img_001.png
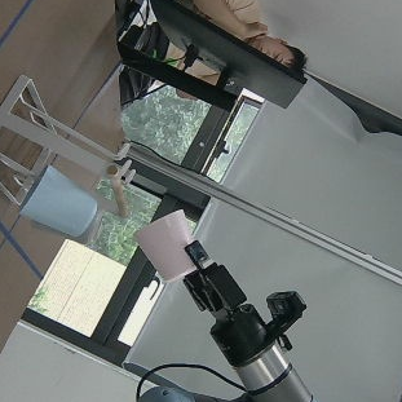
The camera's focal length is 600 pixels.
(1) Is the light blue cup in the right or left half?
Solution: left
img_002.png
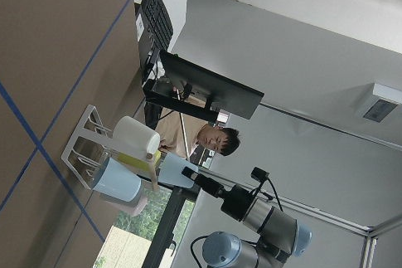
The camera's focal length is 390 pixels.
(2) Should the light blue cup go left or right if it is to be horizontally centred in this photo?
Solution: right
